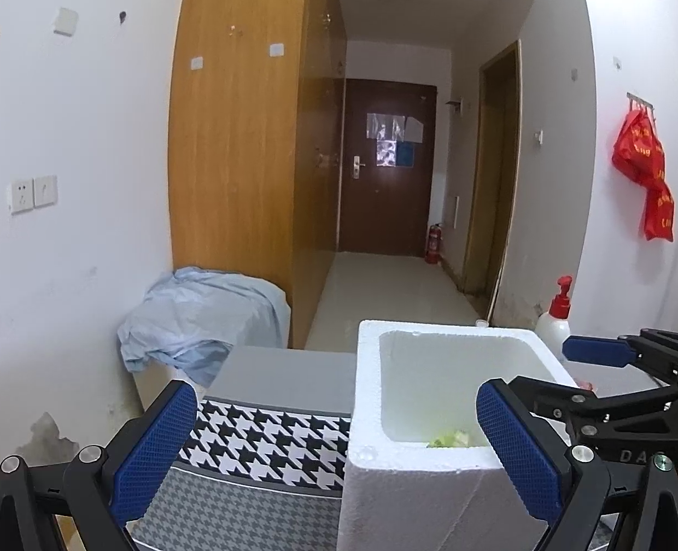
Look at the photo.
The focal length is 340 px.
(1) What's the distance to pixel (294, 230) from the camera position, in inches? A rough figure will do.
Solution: Estimated at 56 in.
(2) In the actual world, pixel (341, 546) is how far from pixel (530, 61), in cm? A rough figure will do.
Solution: It's about 231 cm.
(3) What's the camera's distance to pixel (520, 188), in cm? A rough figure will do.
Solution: 182 cm.
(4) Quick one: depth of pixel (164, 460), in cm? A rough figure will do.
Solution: I'd estimate 8 cm.
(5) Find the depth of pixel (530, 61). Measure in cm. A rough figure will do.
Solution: Its depth is about 150 cm.
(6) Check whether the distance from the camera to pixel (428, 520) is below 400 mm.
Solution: yes
